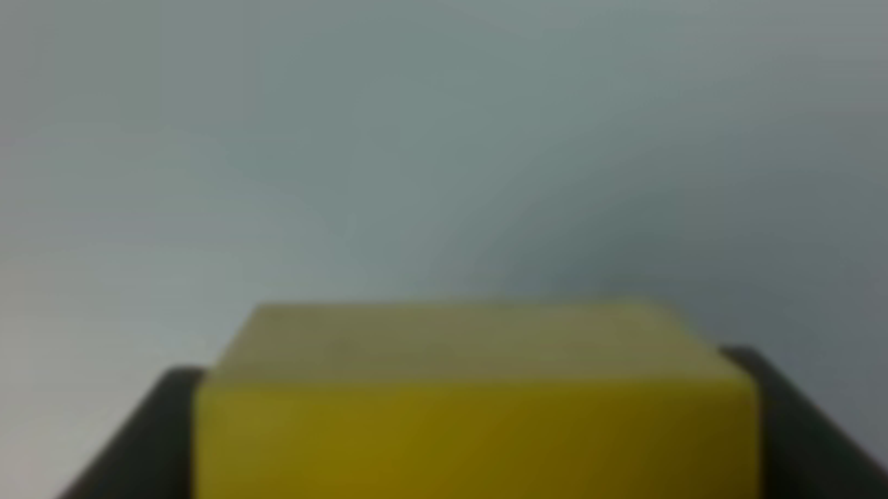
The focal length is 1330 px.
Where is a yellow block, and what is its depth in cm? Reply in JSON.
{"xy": [407, 460], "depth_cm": 9.2}
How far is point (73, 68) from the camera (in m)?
0.293
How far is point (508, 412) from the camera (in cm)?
9.3
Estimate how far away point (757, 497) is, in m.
0.095
